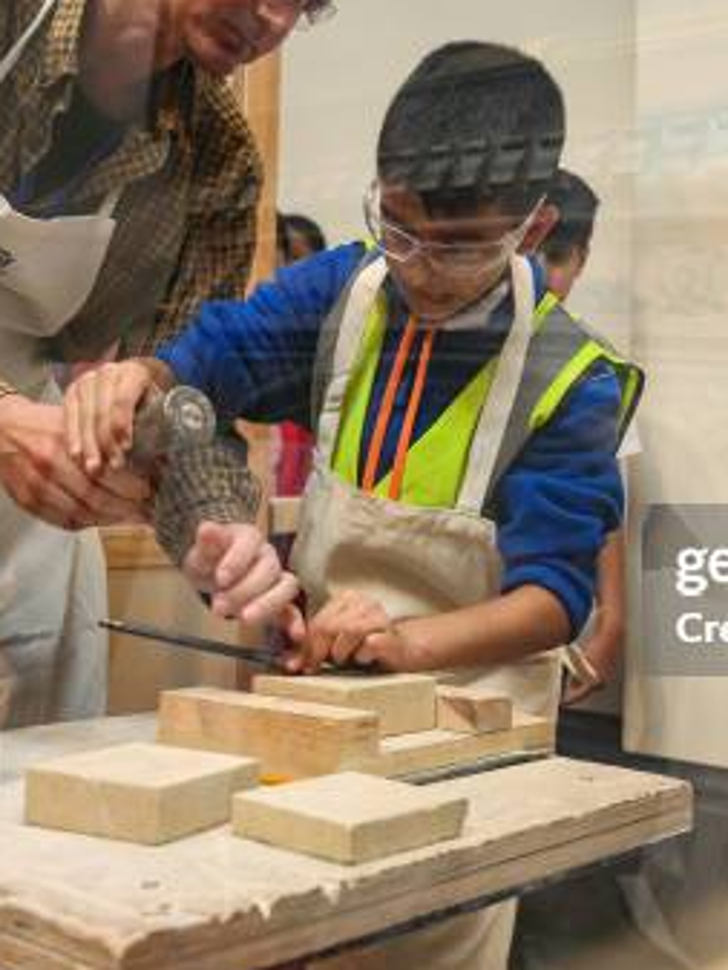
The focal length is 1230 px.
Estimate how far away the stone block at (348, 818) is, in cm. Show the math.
Opposite edges: (231, 818), (465, 818)
Real size ≈ 12.4 cm
Apparent size = 465 - 231 = 234 px
Distance from the camera = focal length · real size / apparent size = 1230 · 12.4 / 234 = 65.2 cm
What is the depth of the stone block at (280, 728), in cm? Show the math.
Opposite edges: (156, 718), (378, 752)
Real size ≈ 13.6 cm
Apparent size = √((378 - 156)² + (752 - 718)²) = 225 px
Distance from the camera = focal length · real size / apparent size = 1230 · 13.6 / 225 = 74.3 cm
